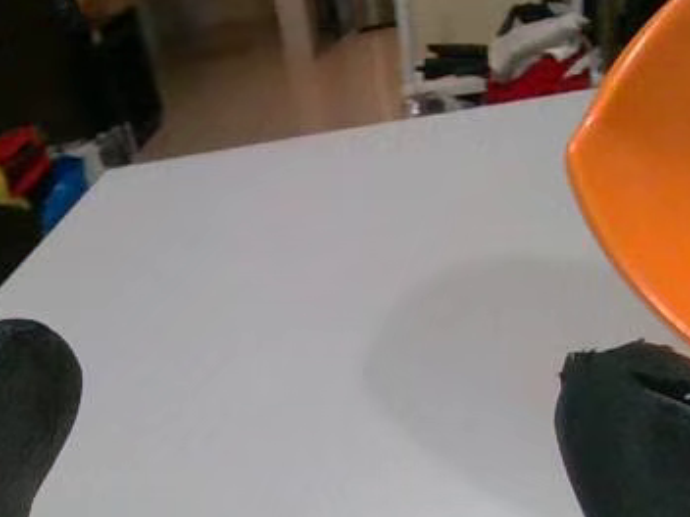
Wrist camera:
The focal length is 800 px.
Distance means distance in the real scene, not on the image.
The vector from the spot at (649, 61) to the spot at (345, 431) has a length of 18.3 centimeters.
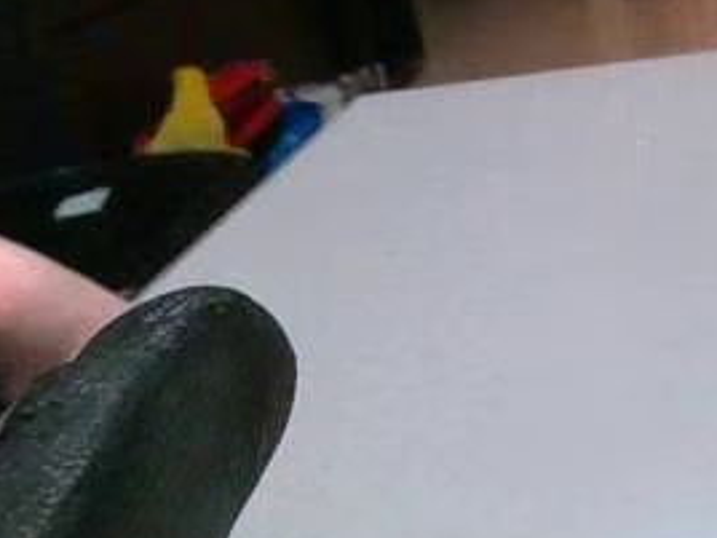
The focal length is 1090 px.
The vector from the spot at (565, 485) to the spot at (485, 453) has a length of 4.1 centimeters.
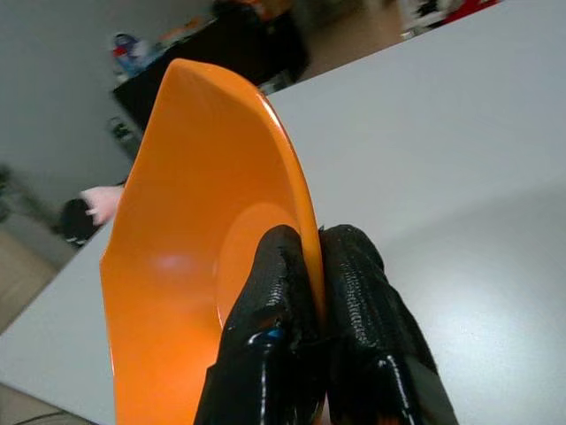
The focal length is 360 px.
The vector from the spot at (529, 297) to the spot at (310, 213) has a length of 20.9 centimeters.
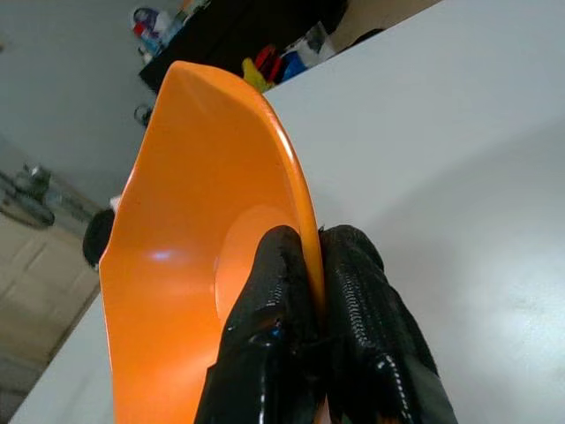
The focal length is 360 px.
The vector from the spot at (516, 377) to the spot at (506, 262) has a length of 6.2 centimeters.
